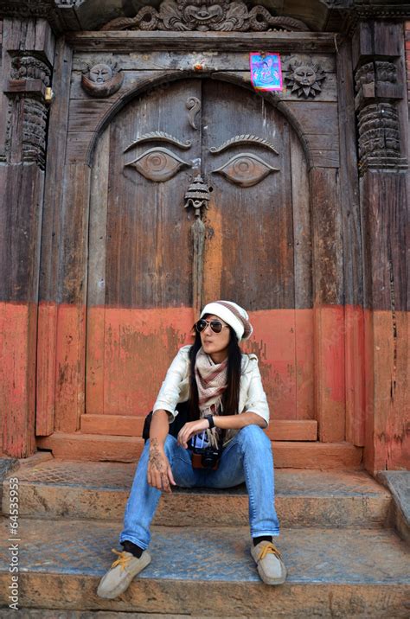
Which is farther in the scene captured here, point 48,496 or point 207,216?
point 207,216

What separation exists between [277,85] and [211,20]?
28.9 inches

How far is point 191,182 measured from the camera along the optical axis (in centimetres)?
382

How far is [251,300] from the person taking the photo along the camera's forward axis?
12.4 feet

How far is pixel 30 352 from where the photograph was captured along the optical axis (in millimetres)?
3449

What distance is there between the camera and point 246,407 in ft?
9.02

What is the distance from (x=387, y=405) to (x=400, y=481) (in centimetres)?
48

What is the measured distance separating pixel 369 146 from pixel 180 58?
1636 mm

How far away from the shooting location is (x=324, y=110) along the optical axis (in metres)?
3.75

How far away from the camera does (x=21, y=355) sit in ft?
11.1

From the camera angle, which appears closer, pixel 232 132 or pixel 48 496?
pixel 48 496

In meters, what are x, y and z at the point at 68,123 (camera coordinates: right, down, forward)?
(-1.06, -1.44, 3.77)

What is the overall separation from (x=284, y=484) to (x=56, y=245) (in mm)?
2351

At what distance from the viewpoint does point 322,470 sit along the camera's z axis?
135 inches

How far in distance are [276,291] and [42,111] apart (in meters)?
2.22

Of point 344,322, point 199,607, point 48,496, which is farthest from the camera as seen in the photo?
point 344,322

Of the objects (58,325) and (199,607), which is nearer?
(199,607)

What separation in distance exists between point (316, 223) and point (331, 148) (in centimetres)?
59

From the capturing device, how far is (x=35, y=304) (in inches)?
139

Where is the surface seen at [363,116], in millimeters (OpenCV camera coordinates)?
(1150, -1401, 3531)

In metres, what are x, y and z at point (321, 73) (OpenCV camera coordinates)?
(0.90, -1.83, 3.77)

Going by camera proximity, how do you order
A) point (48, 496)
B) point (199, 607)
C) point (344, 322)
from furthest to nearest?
point (344, 322), point (48, 496), point (199, 607)

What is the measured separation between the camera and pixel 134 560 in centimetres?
227
